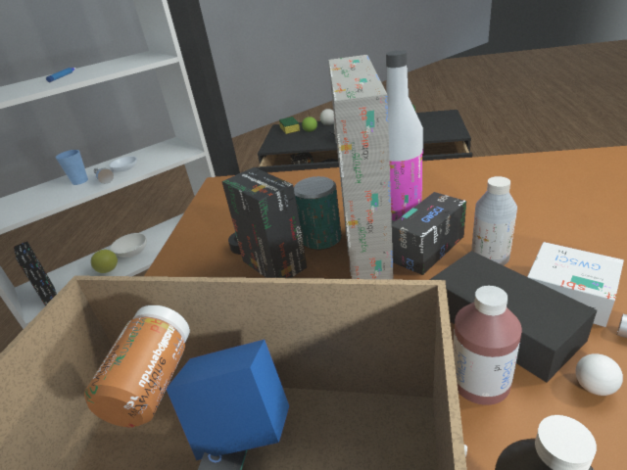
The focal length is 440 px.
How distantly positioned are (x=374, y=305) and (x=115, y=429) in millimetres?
343

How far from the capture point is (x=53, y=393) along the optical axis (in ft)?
1.49

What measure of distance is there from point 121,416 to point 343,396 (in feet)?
0.80

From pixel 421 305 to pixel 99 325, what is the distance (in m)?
0.38

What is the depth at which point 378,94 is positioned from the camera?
0.47 meters

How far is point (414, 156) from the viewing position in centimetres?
68.0

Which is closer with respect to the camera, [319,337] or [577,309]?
[319,337]

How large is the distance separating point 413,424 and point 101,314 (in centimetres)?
37.5

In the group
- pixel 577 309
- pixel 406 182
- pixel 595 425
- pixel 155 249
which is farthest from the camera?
pixel 155 249

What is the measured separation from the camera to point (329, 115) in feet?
5.82

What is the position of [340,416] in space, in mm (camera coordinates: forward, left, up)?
(491, -30, -204)

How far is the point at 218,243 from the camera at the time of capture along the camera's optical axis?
2.711ft

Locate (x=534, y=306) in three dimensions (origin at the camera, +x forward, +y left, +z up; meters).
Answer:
(0.523, -0.264, -0.086)

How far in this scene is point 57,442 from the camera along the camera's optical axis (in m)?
0.46

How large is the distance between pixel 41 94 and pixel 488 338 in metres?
1.20

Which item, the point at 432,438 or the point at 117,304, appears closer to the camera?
the point at 432,438

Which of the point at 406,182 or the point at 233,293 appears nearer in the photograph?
the point at 233,293

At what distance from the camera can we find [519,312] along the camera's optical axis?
518 millimetres

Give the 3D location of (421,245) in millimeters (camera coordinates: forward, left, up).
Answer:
(647, -160, -15)

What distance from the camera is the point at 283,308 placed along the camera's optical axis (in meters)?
0.46

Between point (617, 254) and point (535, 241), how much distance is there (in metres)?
0.11

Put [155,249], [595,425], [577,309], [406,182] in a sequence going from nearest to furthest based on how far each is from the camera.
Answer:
[595,425] → [577,309] → [406,182] → [155,249]

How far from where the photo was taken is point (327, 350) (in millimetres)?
481
